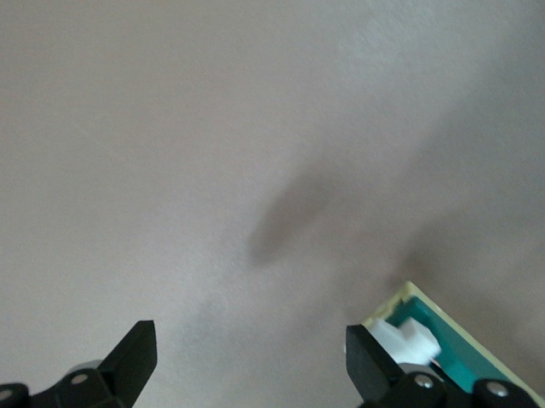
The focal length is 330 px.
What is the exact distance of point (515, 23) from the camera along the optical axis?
14.8 centimetres

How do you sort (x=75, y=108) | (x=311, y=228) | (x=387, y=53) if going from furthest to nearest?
(x=75, y=108), (x=311, y=228), (x=387, y=53)

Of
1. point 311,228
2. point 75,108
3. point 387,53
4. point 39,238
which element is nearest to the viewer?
point 387,53

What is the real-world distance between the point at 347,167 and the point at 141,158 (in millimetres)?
127

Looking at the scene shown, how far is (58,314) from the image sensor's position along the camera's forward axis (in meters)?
0.246

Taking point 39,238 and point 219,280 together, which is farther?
point 39,238

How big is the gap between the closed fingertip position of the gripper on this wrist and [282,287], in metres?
0.040

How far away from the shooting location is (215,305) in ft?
0.695

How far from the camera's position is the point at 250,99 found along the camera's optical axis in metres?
0.184

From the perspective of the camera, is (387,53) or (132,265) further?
(132,265)

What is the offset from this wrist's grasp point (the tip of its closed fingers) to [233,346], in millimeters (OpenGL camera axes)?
(-16, -32, -50)

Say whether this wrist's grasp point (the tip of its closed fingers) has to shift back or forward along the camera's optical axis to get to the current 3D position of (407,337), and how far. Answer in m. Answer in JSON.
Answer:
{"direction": "back", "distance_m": 0.020}

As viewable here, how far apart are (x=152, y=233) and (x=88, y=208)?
0.051 metres

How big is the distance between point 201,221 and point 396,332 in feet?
0.409

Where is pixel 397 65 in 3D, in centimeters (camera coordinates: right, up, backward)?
(6.1, 7.0, -16.3)

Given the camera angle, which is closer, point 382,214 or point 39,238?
point 382,214

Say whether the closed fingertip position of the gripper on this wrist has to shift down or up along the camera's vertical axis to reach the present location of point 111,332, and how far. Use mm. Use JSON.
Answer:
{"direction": "down", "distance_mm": 33}

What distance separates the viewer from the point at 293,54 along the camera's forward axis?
17.4 centimetres

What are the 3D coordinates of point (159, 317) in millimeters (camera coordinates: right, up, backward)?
(-79, -77, -224)

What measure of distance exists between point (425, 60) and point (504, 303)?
13.1cm

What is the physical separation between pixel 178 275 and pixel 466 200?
0.572 ft

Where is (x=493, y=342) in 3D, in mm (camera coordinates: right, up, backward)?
(117, -74, -175)

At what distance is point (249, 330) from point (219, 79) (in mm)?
154

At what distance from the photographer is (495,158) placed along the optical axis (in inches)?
6.27

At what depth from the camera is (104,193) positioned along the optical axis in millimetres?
218

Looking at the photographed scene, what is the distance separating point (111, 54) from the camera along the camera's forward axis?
20.0cm

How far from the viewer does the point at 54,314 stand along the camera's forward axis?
0.809ft
